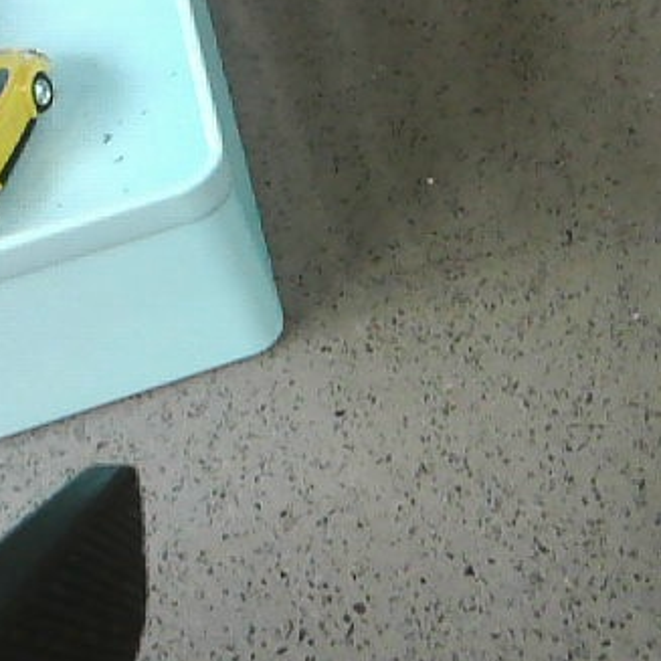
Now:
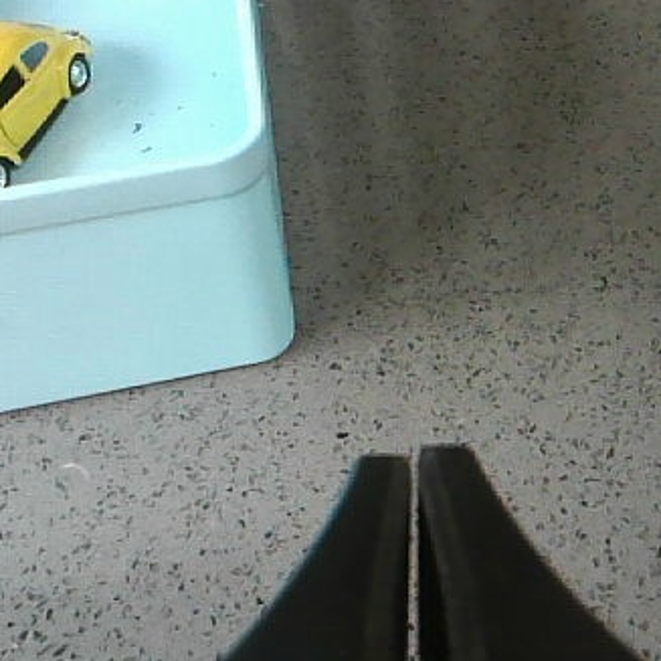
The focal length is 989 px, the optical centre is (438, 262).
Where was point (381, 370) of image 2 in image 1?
[369, 348]
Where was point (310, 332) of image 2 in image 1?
[298, 319]
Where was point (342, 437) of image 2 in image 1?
[340, 415]
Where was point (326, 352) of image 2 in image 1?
[315, 336]
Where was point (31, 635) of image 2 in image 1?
hidden
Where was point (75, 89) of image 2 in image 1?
[42, 107]
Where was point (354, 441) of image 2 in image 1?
[351, 417]
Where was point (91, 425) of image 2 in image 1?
[107, 432]
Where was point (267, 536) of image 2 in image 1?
[283, 515]
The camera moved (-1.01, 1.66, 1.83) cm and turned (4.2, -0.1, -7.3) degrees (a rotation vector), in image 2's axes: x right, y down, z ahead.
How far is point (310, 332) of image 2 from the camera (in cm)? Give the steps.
Same point in image 1: (298, 319)
Lens distortion: small
Without the rotation = (298, 319) rotated by (-4.2, 0.1, 7.3) degrees = (288, 374)
Disparity in y = 374 - 332 = 42 px
Pixels from centre = 374 - 262 = 112 px
Depth = (focal length * move down - pixels from centre * move ahead) / disparity = (989 * 1.66 - 112 * 1.83) / 42 = (1641.74 - 204.96) / 42 = 1436.78 / 42 = 34.2 cm
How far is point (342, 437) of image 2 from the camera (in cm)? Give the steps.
Same point in image 1: (340, 415)
Lens distortion: small
Without the rotation = (340, 415) rotated by (-4.2, 0.1, 7.3) degrees = (317, 476)
Disparity in y = 476 - 437 = 39 px
Pixels from centre = 476 - 262 = 214 px
Depth = (focal length * move down - pixels from centre * move ahead) / disparity = (989 * 1.66 - 214 * 1.83) / 39 = (1641.74 - 391.62) / 39 = 1250.12 / 39 = 32.1 cm
